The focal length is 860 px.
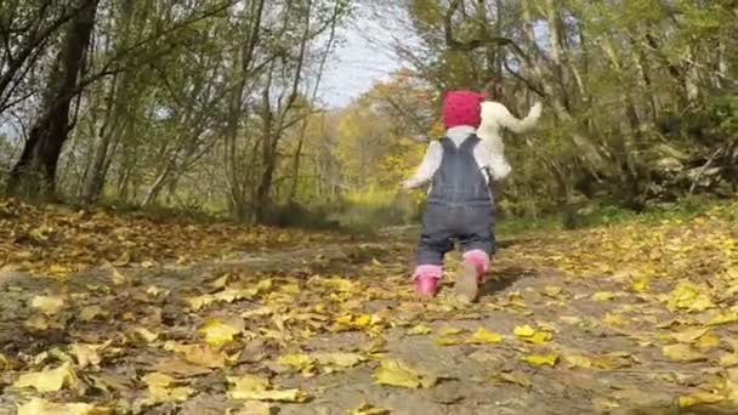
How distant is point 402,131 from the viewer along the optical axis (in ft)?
126

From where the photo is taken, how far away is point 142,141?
945 inches

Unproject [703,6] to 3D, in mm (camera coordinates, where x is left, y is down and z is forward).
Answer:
(-5203, -3126, 13430)

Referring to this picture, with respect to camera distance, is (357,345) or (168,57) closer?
(357,345)

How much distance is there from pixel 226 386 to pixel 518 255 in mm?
6786

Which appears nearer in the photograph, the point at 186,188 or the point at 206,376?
the point at 206,376

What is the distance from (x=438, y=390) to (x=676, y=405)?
31.8 inches

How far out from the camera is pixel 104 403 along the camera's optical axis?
8.89 feet

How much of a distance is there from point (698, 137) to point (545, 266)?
11.8 m

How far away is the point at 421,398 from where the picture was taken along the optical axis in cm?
294

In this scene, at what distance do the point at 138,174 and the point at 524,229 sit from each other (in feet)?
41.2

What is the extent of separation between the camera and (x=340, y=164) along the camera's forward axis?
63.8 metres

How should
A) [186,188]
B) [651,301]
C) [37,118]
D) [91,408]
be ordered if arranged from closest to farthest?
[91,408], [651,301], [37,118], [186,188]

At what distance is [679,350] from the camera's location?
383 cm

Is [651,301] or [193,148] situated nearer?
[651,301]

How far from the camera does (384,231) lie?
90.3ft

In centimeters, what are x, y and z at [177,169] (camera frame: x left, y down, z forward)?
(569, -114, 2569)

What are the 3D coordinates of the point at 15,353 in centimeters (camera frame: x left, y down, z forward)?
(136, 56, 332)

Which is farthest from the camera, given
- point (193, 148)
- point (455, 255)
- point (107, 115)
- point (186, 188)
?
point (186, 188)

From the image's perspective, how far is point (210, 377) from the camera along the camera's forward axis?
315 cm

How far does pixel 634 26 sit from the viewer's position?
15.7 meters

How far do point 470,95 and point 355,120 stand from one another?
190ft

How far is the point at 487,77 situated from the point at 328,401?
23.8 meters
